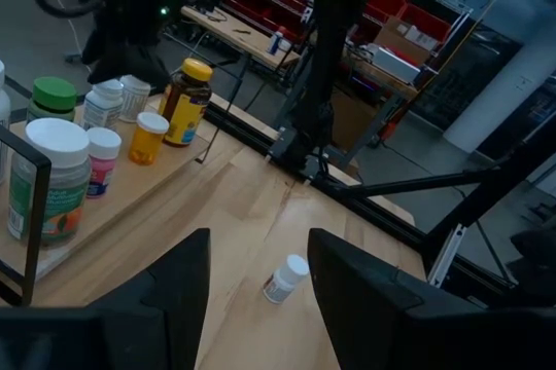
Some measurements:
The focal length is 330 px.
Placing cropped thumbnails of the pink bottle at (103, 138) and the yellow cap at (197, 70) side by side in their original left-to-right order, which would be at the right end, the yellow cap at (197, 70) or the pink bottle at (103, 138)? The yellow cap
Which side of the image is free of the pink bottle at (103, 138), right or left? Right
